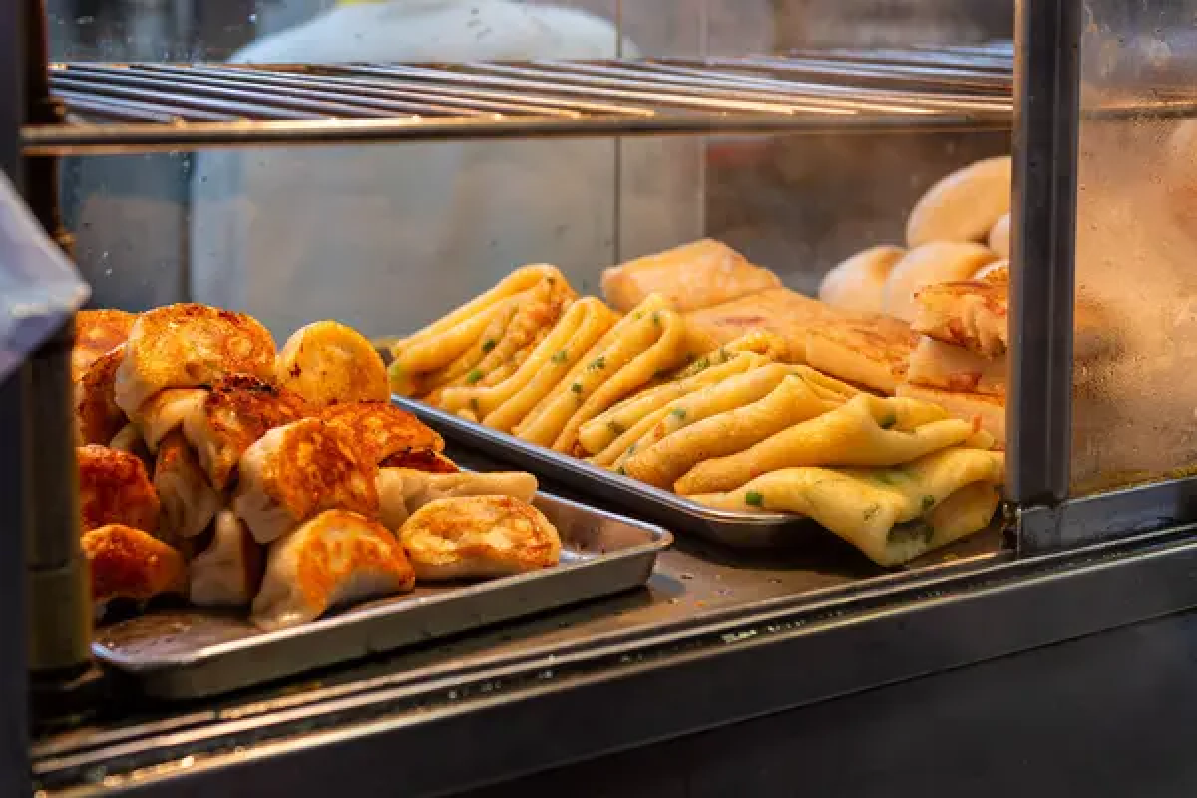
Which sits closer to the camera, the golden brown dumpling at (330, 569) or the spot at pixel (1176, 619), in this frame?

golden brown dumpling at (330, 569)

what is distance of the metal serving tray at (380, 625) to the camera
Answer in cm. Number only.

117.0

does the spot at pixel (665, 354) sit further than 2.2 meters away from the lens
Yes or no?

No.

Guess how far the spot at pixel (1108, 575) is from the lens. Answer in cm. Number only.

136.4

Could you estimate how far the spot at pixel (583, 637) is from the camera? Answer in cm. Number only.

121.1

